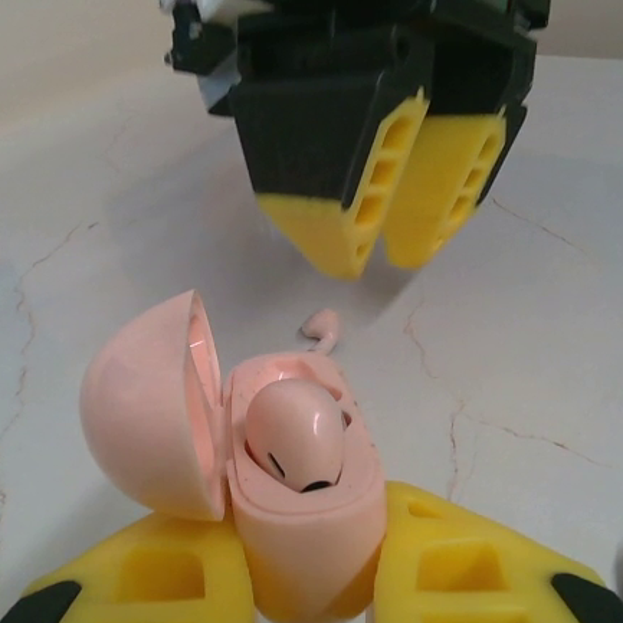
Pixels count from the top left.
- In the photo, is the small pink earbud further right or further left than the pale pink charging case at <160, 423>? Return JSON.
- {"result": "right"}
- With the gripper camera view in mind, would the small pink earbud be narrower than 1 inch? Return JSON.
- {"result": true}
